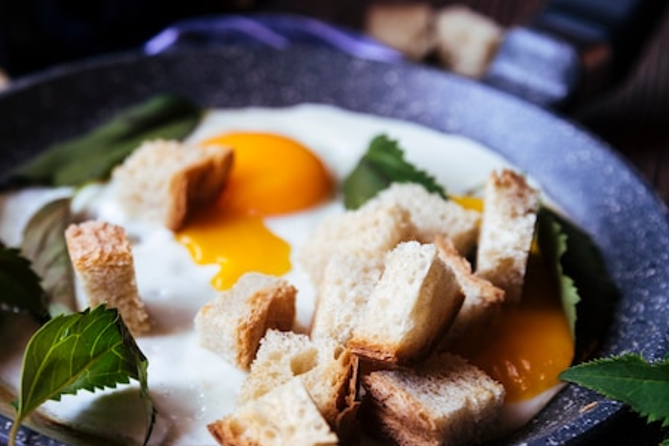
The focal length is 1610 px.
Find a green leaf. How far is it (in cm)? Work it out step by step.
Position in the image: (109, 143)
Opposite edges: (9, 185), (196, 104)
Size in pixels = √((196 - 9)² + (185 - 104)²) = 204 px
Physical size ≈ 5.9 cm
Depth = focal length · physical size / size in pixels = 1610 · 5.9 / 204 = 46.6 cm
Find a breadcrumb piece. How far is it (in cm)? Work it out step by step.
Position in the image: (107, 271)
Opposite edges: (81, 223), (143, 333)
Size in pixels = √((143 - 81)² + (333 - 223)²) = 126 px
Physical size ≈ 3.0 cm
Depth = focal length · physical size / size in pixels = 1610 · 3.0 / 126 = 38.3 cm
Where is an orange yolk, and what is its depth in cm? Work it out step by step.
Position in the image: (527, 339)
Opposite edges: (506, 400), (550, 272)
Size in pixels = √((550 - 506)² + (400 - 272)²) = 135 px
Physical size ≈ 3.3 cm
Depth = focal length · physical size / size in pixels = 1610 · 3.3 / 135 = 39.4 cm
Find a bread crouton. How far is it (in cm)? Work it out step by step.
Position in the image: (436, 408)
Opposite edges: (373, 406), (500, 409)
Size in pixels = √((500 - 373)² + (409 - 406)²) = 127 px
Physical size ≈ 2.8 cm
Depth = focal length · physical size / size in pixels = 1610 · 2.8 / 127 = 35.5 cm
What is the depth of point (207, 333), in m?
0.379
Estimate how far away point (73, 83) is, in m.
0.489
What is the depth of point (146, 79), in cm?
49.7
